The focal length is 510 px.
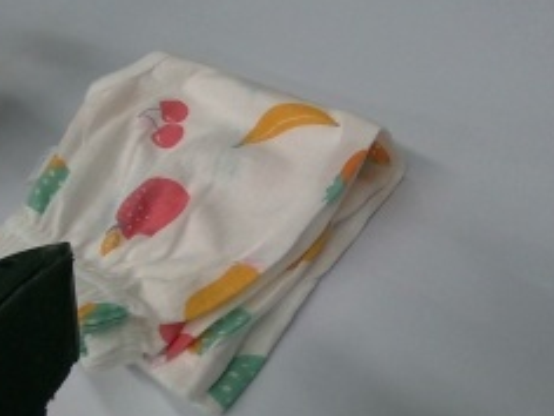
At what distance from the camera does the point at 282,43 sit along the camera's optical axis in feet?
0.968

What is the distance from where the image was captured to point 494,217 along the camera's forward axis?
18.5 cm

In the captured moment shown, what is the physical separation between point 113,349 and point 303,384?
0.211 ft

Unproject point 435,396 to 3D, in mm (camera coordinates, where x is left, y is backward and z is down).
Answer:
(-48, -152, 57)

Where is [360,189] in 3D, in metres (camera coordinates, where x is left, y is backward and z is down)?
(-0.033, -0.202, -0.007)

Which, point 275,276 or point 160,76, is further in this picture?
point 160,76

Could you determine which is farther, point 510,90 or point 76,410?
point 510,90

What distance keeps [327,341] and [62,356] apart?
10.8cm

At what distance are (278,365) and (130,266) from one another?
0.066m

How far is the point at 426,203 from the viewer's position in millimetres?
197

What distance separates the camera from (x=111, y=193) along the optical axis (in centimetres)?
22.5

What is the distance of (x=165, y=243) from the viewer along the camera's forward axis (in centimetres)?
19.6

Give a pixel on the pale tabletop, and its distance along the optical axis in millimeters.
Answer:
[538,90], 217 millimeters

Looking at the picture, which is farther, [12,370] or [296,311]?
[296,311]

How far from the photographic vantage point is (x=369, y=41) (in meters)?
0.272

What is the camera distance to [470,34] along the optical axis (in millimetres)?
251

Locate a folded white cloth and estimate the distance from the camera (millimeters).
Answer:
(212, 222), 201 millimeters

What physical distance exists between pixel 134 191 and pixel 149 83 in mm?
72

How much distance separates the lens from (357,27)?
0.927 ft
